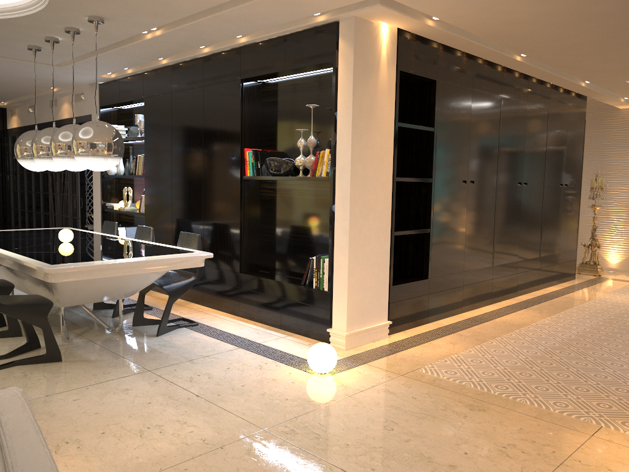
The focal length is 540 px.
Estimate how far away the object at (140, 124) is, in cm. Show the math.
Endpoints: (139, 114), (139, 136)
Actual span: about 29.2 cm
Apparent span = 136 - 114 = 22 px
Depth = focal length * actual span / apparent span = 540 * 29.2 / 22 = 716.7 cm
